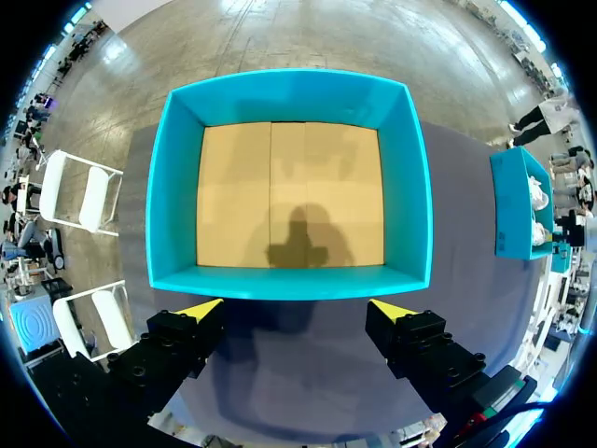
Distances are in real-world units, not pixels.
* **point x=409, y=273 → point x=393, y=376 length:** 328 millimetres
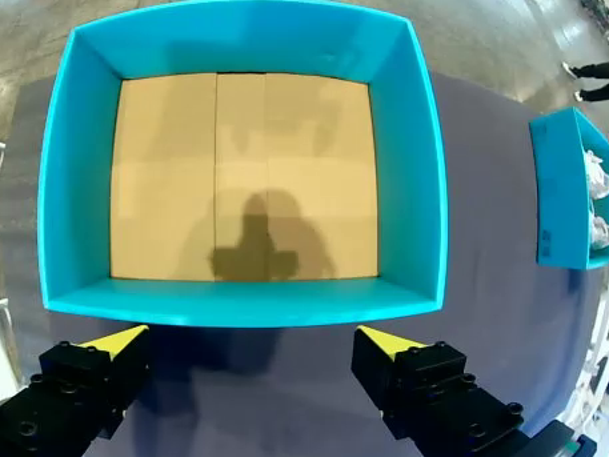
* **point x=415, y=431 → point x=104, y=81 length:** 418 millimetres
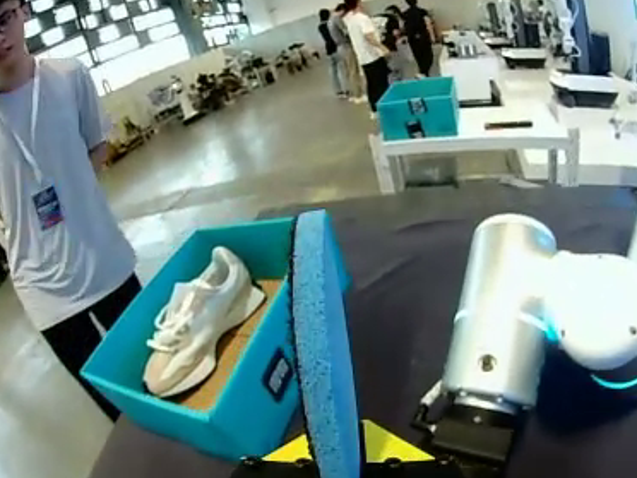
* **point x=214, y=155 → point x=173, y=213 length:** 1669 millimetres
